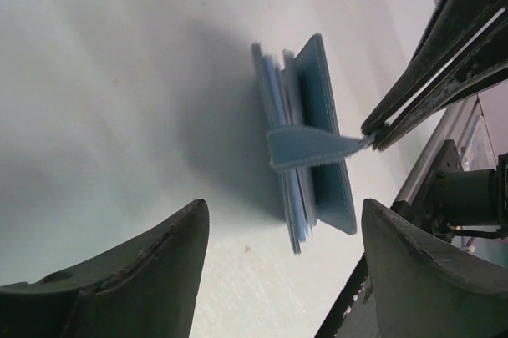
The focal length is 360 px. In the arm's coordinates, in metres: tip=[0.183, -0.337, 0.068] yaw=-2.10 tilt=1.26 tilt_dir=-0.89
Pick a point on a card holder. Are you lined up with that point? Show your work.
Card holder: at (309, 148)
Where the gripper would land if it went straight down: (197, 215)
Error right in the picture ~ 0.008 m
Error up in the picture ~ 0.026 m
Picture right, in the arm's axes = (cos(yaw), sin(yaw)) = (cos(-2.10), sin(-2.10)) = (-0.505, -0.863)
Picture up, in the arm's axes = (-sin(yaw), cos(yaw)) = (0.863, -0.505)
Move = error right * picture right + error up * picture up = 0.008 * (-0.505, -0.863) + 0.026 * (0.863, -0.505) = (0.018, -0.020) m
New position = tip + move = (0.183, -0.337) + (0.018, -0.020) = (0.201, -0.357) m
Length of the move = sqrt(0.018**2 + (-0.020)**2) = 0.027 m
Lined up (within 0.02 m)? 0.027 >= 0.02, so no
